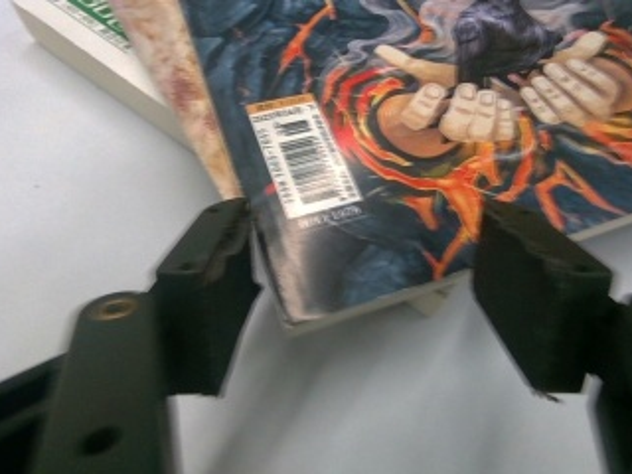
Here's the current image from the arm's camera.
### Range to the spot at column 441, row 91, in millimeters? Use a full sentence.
In this image, the depth of the spot at column 441, row 91 is roughly 135 millimeters.

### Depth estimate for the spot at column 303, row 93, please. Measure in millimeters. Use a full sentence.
From the lens, the spot at column 303, row 93 is about 129 millimeters away.

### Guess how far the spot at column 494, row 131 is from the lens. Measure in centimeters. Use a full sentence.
In camera coordinates, the spot at column 494, row 131 has a depth of 13.0 centimeters.

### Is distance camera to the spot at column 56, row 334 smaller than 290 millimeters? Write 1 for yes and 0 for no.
1

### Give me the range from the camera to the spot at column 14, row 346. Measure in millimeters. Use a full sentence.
Relative to the camera, the spot at column 14, row 346 sits at a depth of 121 millimeters.

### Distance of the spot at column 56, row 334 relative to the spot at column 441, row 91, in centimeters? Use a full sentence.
A string stretched from the spot at column 441, row 91 to the spot at column 56, row 334 would measure 13.6 centimeters.

